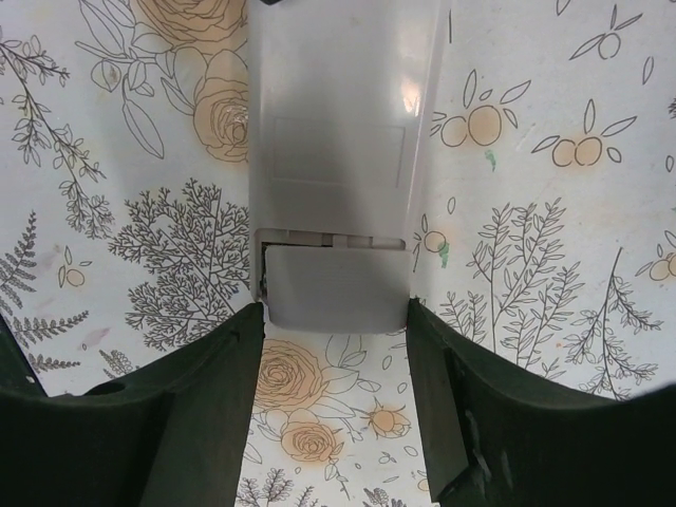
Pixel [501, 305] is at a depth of 6.4 inches.
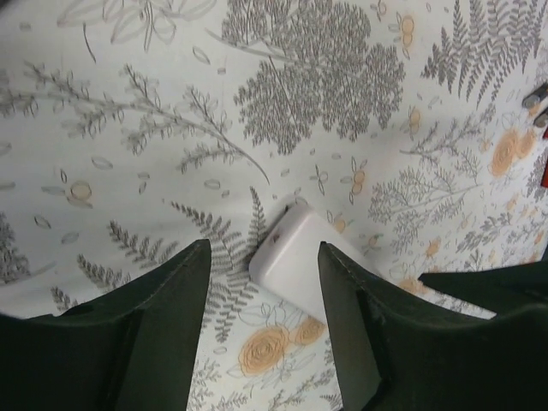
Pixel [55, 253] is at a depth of 5.5 inches.
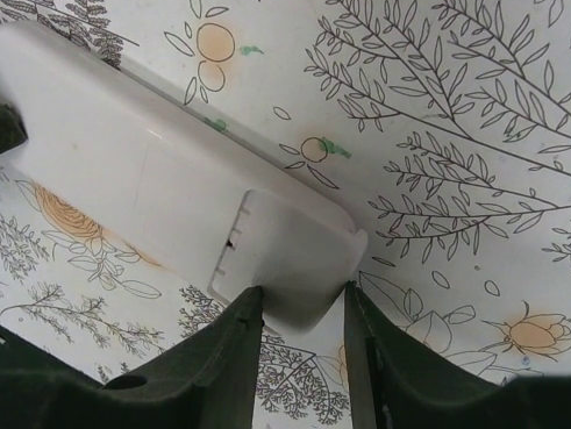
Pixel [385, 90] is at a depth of 4.9 inches.
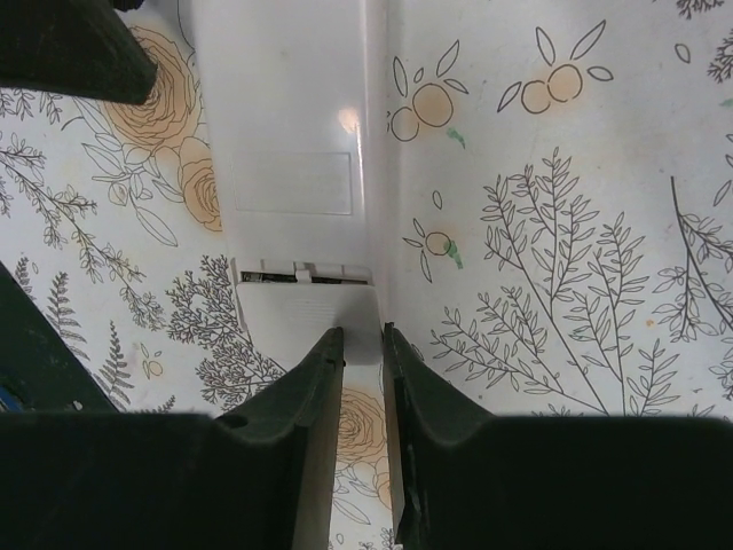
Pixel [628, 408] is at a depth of 6.1 inches.
